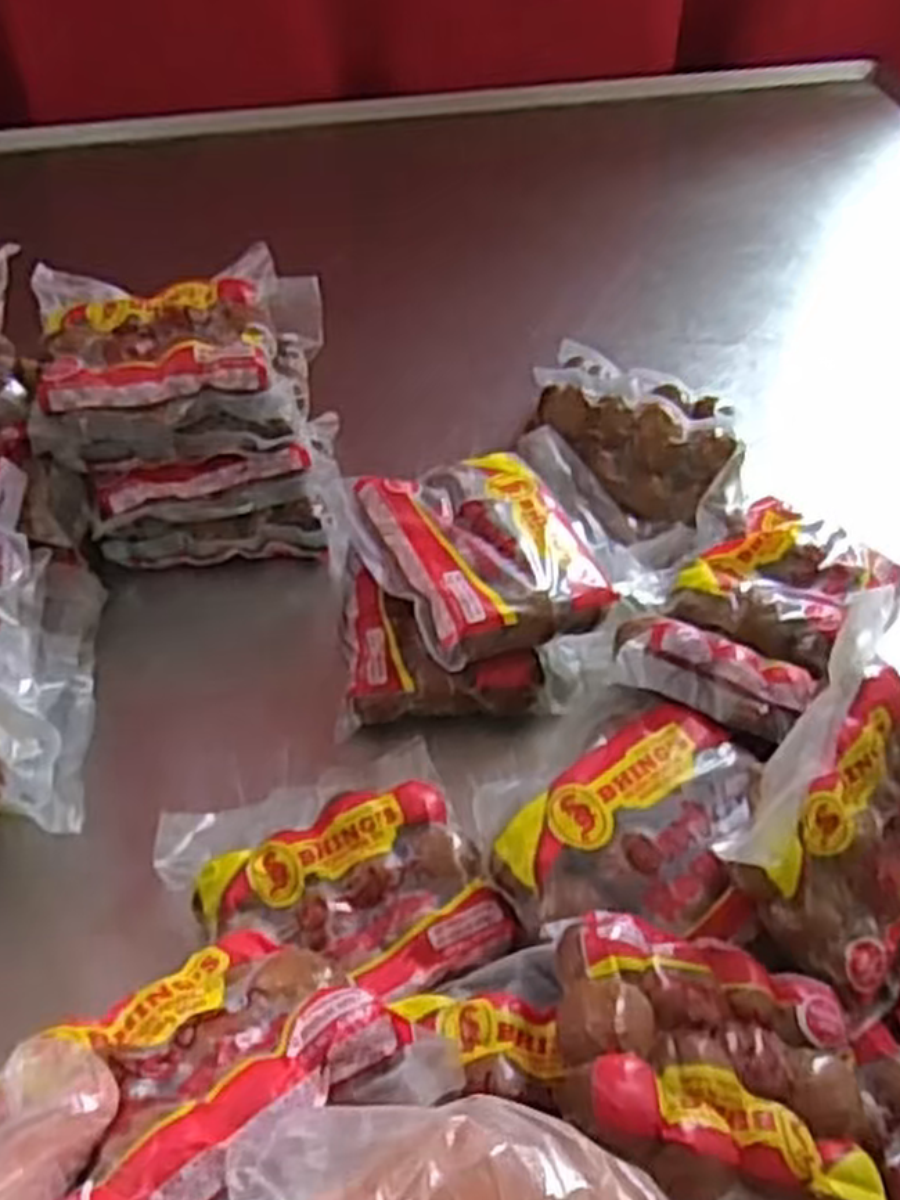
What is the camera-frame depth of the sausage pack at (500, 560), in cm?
58.9
